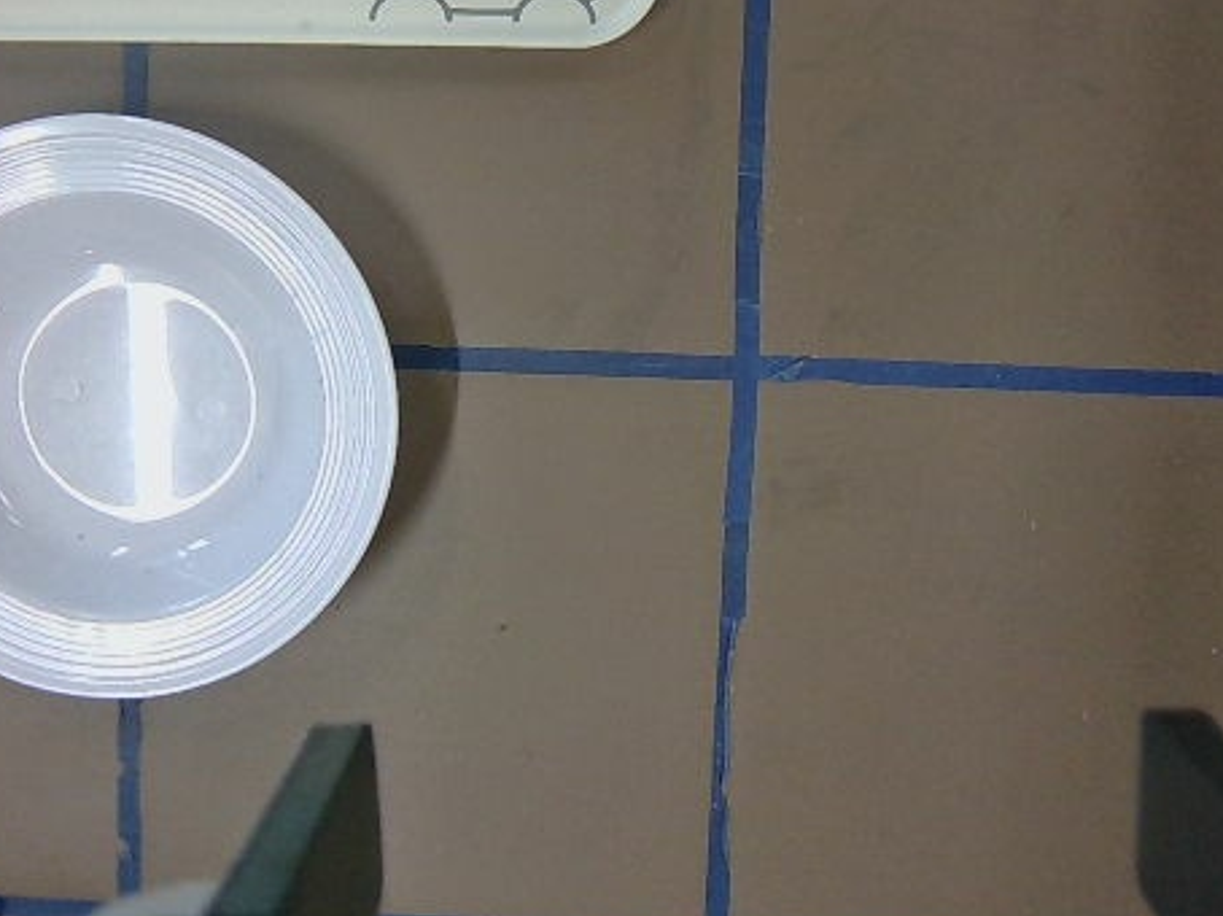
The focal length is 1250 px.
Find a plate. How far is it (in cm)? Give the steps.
Location: (101, 400)
Edges: (103, 117), (103, 699)
Apparent size = 699 - 117 = 582 px
Real size ~ 22.2 cm
Distance from the camera = focal length * real size / apparent size = 1250 * 22.2 / 582 = 47.7 cm
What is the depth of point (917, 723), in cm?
51.0
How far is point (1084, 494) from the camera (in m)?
0.500
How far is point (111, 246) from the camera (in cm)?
48.2
